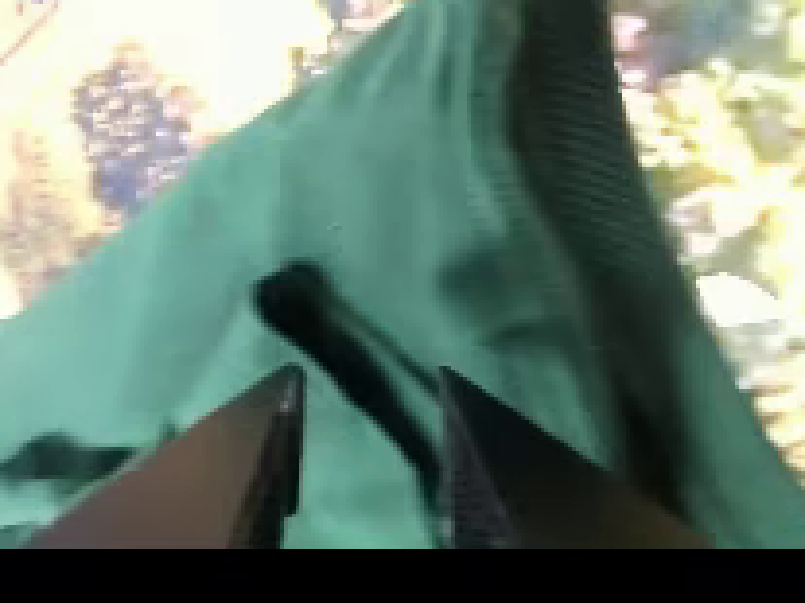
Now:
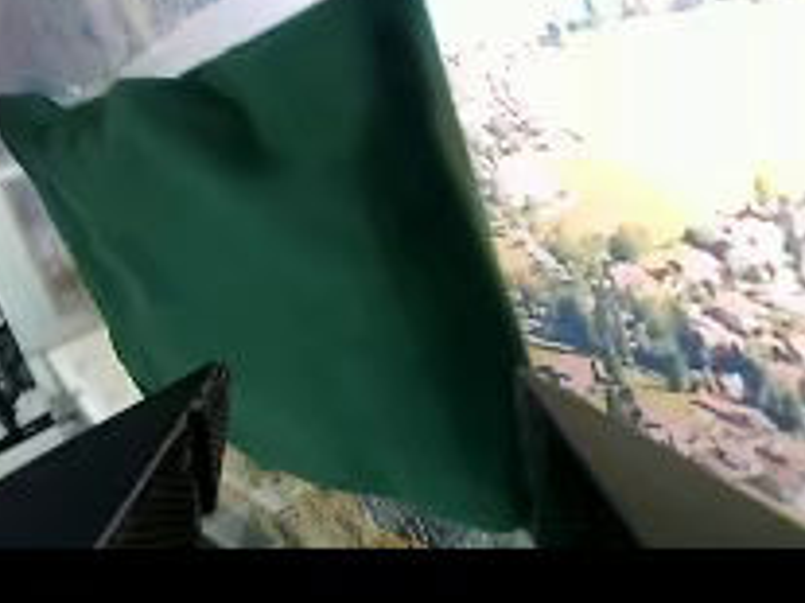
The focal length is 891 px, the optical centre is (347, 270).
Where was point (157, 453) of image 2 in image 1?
on the gripper
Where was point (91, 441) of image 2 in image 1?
on the gripper
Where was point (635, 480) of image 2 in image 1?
on the gripper
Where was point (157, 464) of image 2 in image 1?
on the gripper
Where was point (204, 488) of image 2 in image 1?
on the gripper
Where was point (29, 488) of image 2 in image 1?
on the gripper
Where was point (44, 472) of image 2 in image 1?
on the gripper
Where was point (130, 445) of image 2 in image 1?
on the gripper
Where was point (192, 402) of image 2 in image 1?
on the gripper
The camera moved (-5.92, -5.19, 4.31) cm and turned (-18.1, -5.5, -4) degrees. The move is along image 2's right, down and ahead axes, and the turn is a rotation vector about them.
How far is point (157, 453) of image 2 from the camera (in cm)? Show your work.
Match in image 1: it moves with the camera, so can't triangulate
Estimated depth ≈ 15.0 cm
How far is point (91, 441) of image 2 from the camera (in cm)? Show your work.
Match in image 1: it moves with the camera, so can't triangulate
Estimated depth ≈ 14.9 cm
